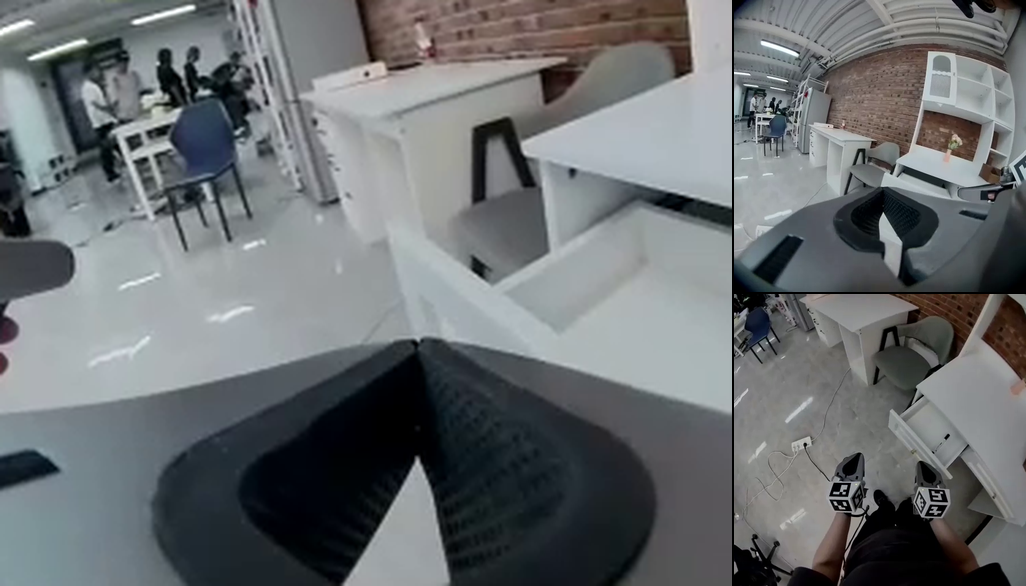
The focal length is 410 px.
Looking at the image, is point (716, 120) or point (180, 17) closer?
point (716, 120)

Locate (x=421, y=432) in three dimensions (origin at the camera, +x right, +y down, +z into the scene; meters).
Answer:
(0.015, 0.039, 0.118)

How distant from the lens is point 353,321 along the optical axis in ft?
4.959

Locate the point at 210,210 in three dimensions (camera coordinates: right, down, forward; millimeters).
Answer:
(-1169, -561, 2986)

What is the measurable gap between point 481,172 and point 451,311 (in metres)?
0.804

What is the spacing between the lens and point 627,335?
39.9 cm

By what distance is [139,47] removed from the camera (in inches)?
138.04

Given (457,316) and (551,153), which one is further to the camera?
(551,153)

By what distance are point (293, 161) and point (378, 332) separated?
170.4 cm

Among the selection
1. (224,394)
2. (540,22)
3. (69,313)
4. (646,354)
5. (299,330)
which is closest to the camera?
(224,394)

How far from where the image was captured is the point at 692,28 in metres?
0.388

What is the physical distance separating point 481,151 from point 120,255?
8.542ft

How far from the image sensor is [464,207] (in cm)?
104.0

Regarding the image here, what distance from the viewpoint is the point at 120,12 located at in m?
3.398

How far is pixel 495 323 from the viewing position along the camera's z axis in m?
0.223

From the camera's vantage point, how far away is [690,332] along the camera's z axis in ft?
1.186

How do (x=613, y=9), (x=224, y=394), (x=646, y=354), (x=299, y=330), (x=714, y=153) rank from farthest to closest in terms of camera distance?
(x=299, y=330)
(x=613, y=9)
(x=646, y=354)
(x=714, y=153)
(x=224, y=394)

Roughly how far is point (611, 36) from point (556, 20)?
0.650ft

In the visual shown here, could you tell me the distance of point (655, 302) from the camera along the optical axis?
0.412 m

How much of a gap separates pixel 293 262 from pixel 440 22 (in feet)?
4.269

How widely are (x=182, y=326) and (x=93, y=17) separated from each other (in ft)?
12.965

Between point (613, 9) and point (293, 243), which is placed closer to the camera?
point (613, 9)

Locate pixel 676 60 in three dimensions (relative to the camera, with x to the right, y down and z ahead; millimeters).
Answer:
(710, -474, 663)
